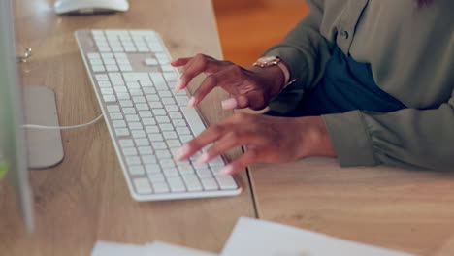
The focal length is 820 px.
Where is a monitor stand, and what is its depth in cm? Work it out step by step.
Pixel: (39, 138)
Endpoints: (37, 86), (47, 167)
Size in the image = √((47 − 37)² + (167 − 86)²) = 82 px
Actual size ≈ 14.1 cm
Distance = focal length × actual size ÷ size in the image = 820 × 14.1 ÷ 82 = 141.0 cm
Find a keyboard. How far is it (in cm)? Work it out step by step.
Pixel: (148, 115)
Endpoints: (102, 30), (191, 197)
Size in the image = √((191 − 102)² + (197 − 30)²) = 189 px
Actual size ≈ 33.9 cm
Distance = focal length × actual size ÷ size in the image = 820 × 33.9 ÷ 189 = 147.1 cm
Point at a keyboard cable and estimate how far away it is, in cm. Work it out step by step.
Pixel: (61, 127)
Endpoints: (21, 127), (102, 117)
Size in the image = √((102 − 21)² + (127 − 117)²) = 82 px
Actual size ≈ 14.2 cm
Distance = focal length × actual size ÷ size in the image = 820 × 14.2 ÷ 82 = 142.0 cm
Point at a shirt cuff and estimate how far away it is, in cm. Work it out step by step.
Pixel: (350, 139)
Endpoints: (336, 113), (365, 165)
Size in the image = √((365 − 336)² + (165 − 113)²) = 60 px
Actual size ≈ 10.3 cm
Distance = focal length × actual size ÷ size in the image = 820 × 10.3 ÷ 60 = 140.8 cm
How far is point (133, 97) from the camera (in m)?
1.50
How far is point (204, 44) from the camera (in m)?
1.80
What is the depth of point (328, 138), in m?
1.43
